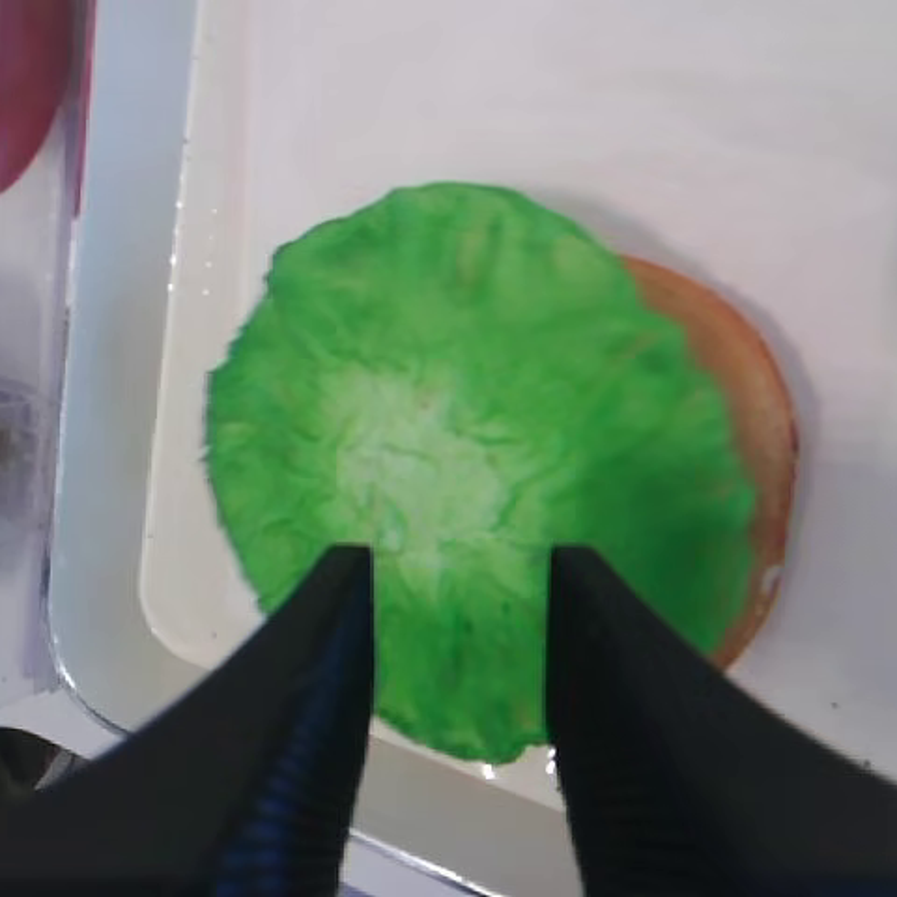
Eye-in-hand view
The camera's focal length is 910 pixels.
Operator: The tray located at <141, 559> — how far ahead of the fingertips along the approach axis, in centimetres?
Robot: 12.2 centimetres
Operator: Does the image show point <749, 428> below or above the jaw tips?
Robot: above
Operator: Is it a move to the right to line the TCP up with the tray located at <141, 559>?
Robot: no
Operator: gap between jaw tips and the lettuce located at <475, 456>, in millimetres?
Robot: 72 millimetres
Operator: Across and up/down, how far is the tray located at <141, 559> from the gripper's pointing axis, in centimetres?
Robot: left: 8.9 centimetres; down: 6.4 centimetres
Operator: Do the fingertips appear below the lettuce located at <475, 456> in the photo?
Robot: yes
